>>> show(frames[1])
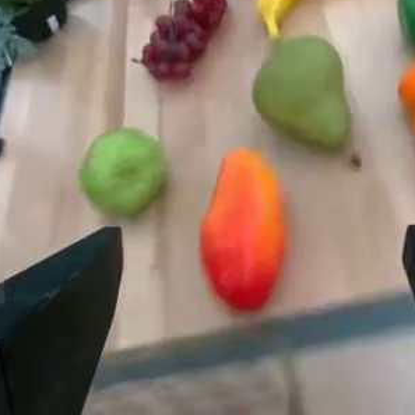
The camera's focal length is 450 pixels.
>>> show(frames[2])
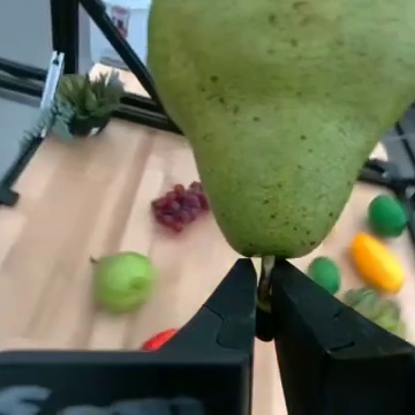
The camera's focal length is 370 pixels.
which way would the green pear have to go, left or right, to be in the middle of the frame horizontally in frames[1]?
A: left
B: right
A
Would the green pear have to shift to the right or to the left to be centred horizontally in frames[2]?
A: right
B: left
A
